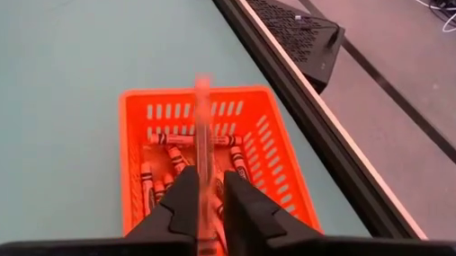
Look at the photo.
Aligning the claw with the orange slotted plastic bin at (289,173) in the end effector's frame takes 2.3 inches right and 1.5 inches down.
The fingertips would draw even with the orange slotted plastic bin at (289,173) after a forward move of 3.1 inches.
